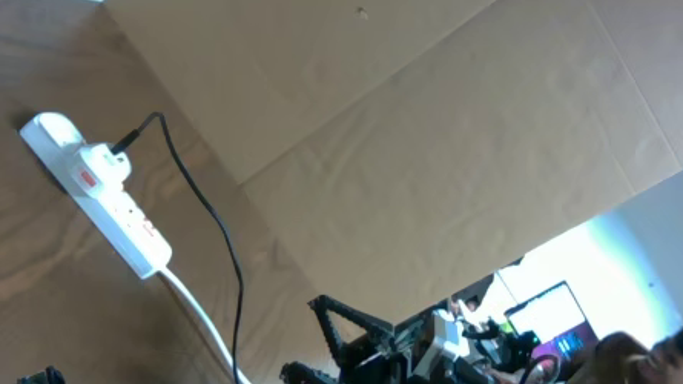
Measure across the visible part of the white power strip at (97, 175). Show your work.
Actual span ~ 20.6 cm
Edges: (44, 112), (168, 259)
Apparent span = sqrt((168 - 44)**2 + (259 - 112)**2) = 192 px
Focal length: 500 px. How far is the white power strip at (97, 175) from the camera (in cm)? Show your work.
Distance from the camera = focal length * actual span / apparent span = 500 * 20.6 / 192 = 53.6 cm
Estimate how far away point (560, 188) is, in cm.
87.2
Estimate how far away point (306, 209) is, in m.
0.972
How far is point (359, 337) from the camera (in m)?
0.477
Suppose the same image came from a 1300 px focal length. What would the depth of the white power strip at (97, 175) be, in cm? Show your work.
Distance from the camera = focal length * actual span / apparent span = 1300 * 20.6 / 192 = 139.5 cm
